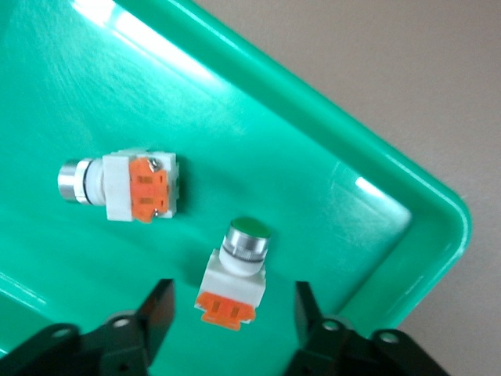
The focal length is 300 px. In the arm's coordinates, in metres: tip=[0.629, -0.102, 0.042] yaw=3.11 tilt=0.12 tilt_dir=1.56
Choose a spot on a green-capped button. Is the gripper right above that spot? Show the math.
Green-capped button: pixel (237, 274)
Going straight down, the gripper lands at: (235, 291)
Error right in the picture ≈ 0.002 m
Error up in the picture ≈ 0.010 m
Picture right, in the arm's axes = (cos(yaw), sin(yaw)) = (cos(3.11), sin(3.11)) = (-1.000, 0.032)
Picture up, in the arm's axes = (-sin(yaw), cos(yaw)) = (-0.032, -1.000)
Move = error right × picture right + error up × picture up = 0.002 × (-1.000, 0.032) + 0.010 × (-0.032, -1.000) = (-0.002, -0.010) m
New position = tip + move = (0.629, -0.102) + (-0.002, -0.010) = (0.627, -0.112) m
Length of the move = √((-0.002)² + (-0.010)²) = 0.010 m
Lined up (within 0.02 m)? 0.010 < 0.02, so yes
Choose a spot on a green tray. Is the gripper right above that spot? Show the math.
Green tray: pixel (95, 78)
Going straight down, the gripper lands at: (235, 291)
Error right in the picture ≈ -0.080 m
Error up in the picture ≈ 0.126 m
Picture right, in the arm's axes = (cos(yaw), sin(yaw)) = (cos(3.11), sin(3.11)) = (-1.000, 0.032)
Picture up, in the arm's axes = (-sin(yaw), cos(yaw)) = (-0.032, -1.000)
Move = error right × picture right + error up × picture up = -0.080 × (-1.000, 0.032) + 0.126 × (-0.032, -1.000) = (0.076, -0.129) m
New position = tip + move = (0.629, -0.102) + (0.076, -0.129) = (0.705, -0.231) m
Length of the move = √(0.076² + (-0.129)²) = 0.150 m
Lined up (within 0.02 m)? 0.150 ≥ 0.02, so no
